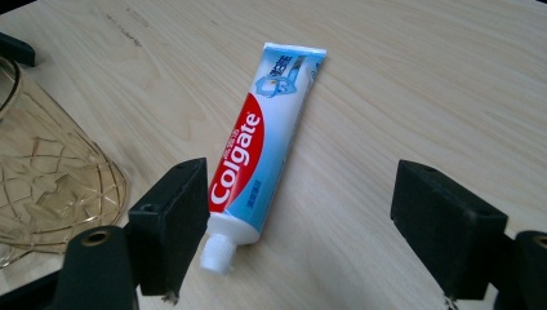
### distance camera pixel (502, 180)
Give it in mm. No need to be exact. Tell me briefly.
I'd say 187 mm.

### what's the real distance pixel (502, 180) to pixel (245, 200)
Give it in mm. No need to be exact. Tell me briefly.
It comes to 173 mm.

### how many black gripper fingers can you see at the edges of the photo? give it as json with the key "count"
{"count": 2}

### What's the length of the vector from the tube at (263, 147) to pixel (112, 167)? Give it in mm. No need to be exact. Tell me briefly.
106 mm or so.

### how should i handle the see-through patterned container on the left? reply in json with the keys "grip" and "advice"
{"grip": "gentle", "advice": "hold it steady and don't squeeze or knock it, since it may be breakable"}

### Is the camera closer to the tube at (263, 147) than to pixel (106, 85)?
yes

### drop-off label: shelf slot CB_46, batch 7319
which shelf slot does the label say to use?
slot CB_46

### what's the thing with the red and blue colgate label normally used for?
it's used for cleaning your teeth.

